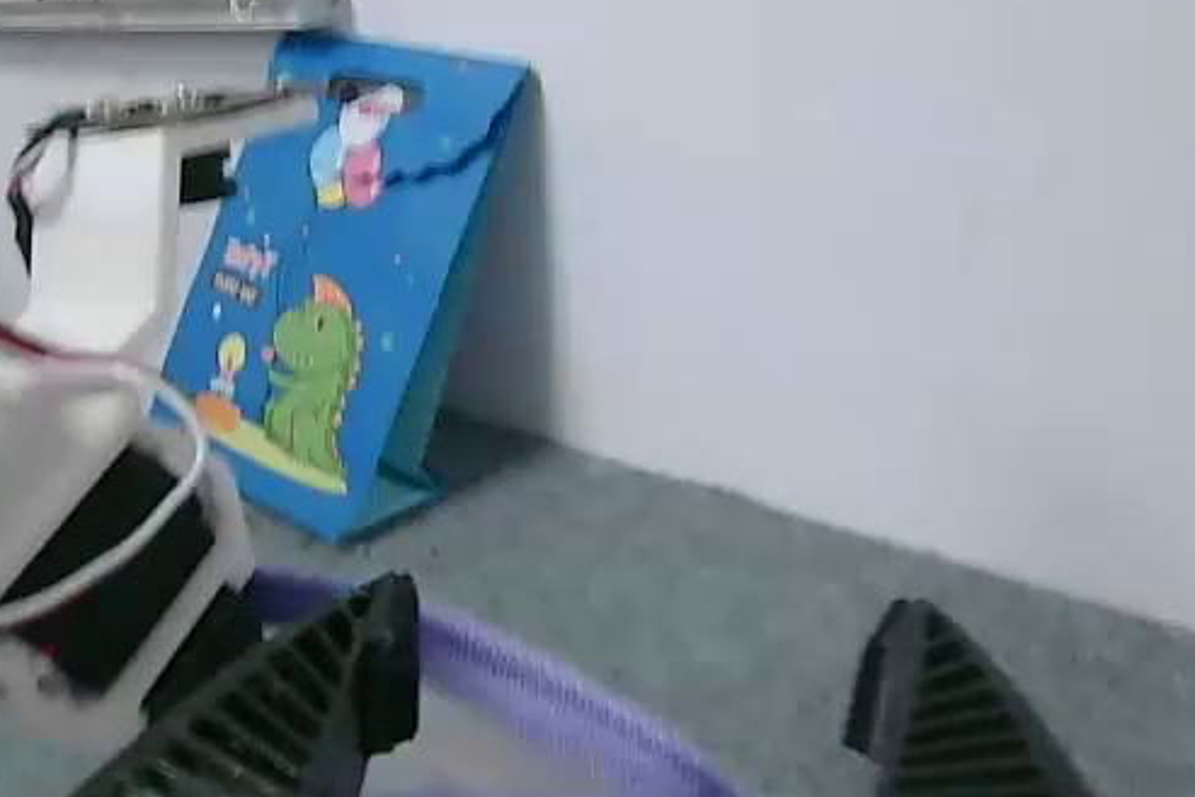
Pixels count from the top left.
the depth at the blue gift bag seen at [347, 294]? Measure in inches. Approx. 22.7 in.
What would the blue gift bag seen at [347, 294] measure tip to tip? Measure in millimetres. Approx. 254 mm.
